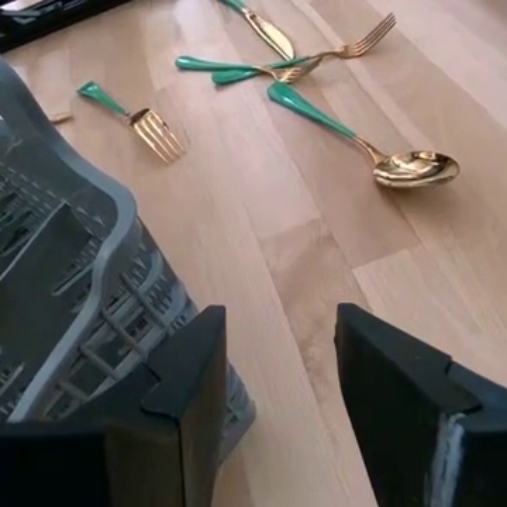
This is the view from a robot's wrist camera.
[INFO] closer_to_gripper the fork near column 145, row 121 vs the knife near column 271, row 34: the fork
[INFO] remaining stroke from the jaw tips to the teal handle near column 283, row 96: 0.330 metres
[INFO] the teal handle near column 283, row 96 left/right of gripper: right
